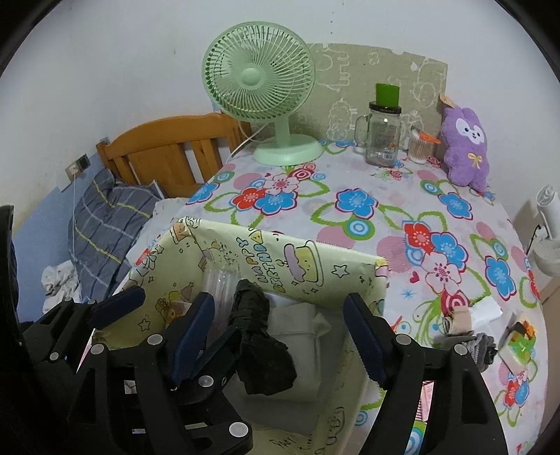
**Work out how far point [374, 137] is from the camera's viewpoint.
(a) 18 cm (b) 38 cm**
b

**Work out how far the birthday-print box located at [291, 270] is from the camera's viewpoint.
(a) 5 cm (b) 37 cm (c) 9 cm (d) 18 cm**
d

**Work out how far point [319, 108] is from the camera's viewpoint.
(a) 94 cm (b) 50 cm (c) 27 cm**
b

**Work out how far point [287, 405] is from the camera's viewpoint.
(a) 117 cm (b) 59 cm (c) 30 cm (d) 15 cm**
d

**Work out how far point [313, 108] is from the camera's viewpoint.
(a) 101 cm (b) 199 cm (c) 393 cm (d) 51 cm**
d

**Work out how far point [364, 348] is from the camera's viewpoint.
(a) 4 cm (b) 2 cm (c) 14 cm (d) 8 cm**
d

